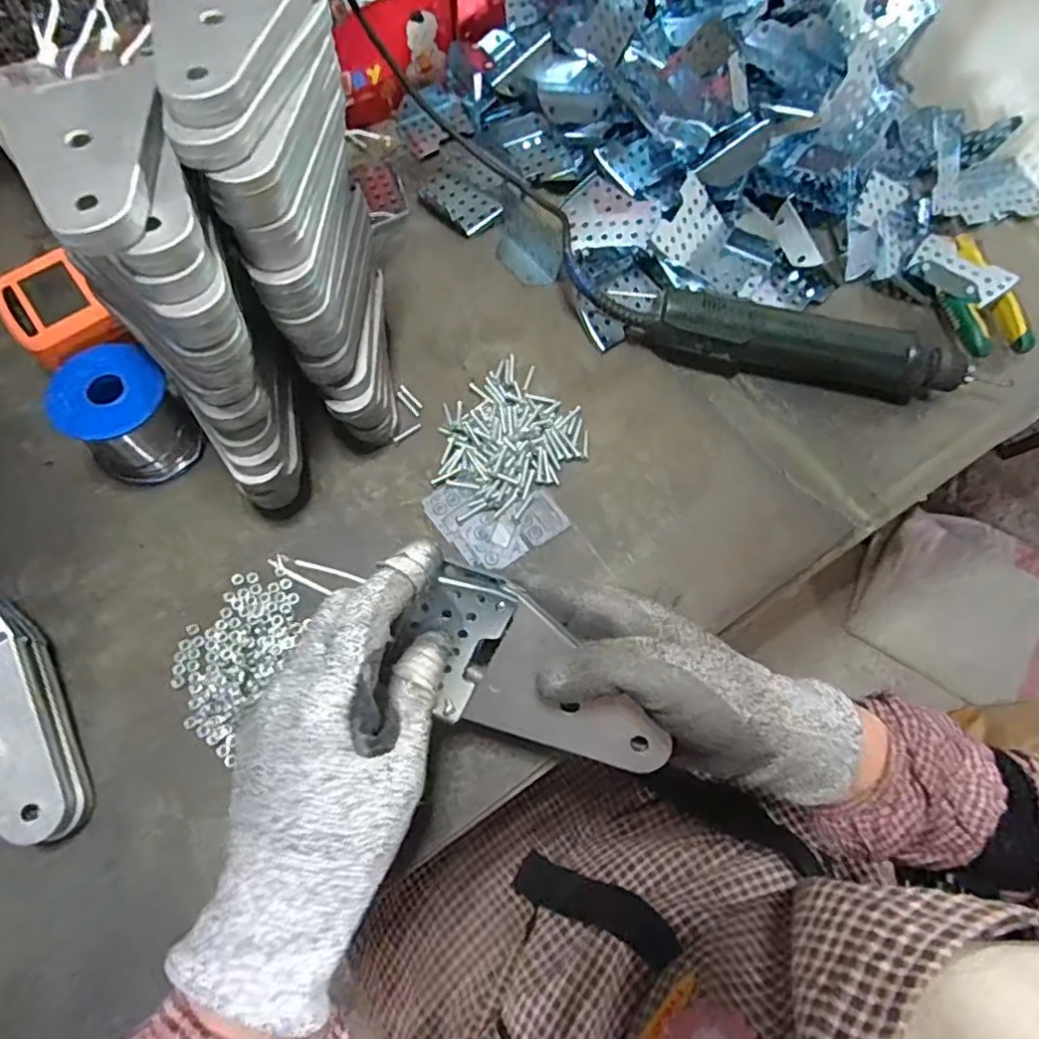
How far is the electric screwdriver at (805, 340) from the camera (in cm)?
44.3
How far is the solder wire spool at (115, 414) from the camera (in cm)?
38.7
